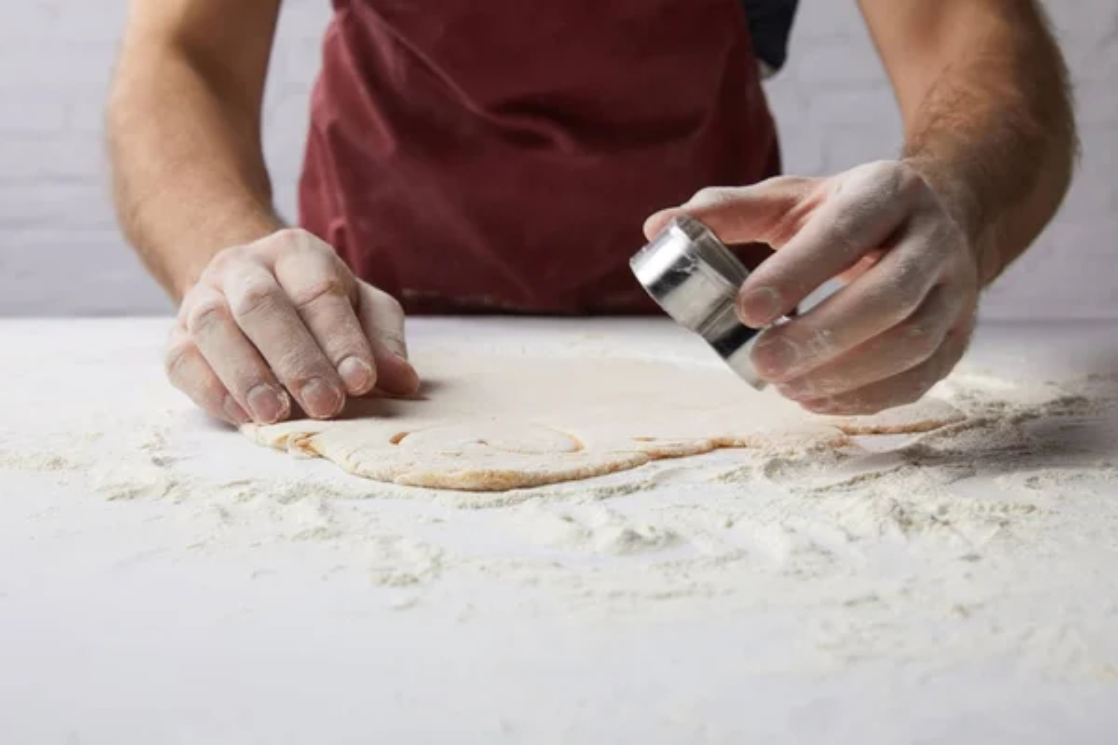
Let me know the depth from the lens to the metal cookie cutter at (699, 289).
Approximately 69.2 cm.
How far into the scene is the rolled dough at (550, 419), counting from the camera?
It's roughly 81.3 cm from the lens.
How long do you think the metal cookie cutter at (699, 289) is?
About 7.1 cm.
